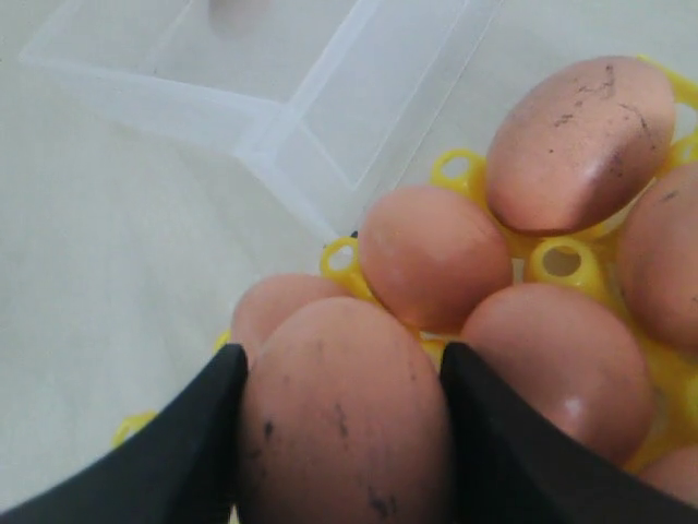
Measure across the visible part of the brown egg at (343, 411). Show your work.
Actual span ≈ 3.6 cm
Edge pixels: (241, 411), (446, 411)
Apparent span = 446 - 241 = 205 px
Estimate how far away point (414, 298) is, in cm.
14.8
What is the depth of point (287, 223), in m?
0.262
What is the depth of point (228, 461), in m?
0.101
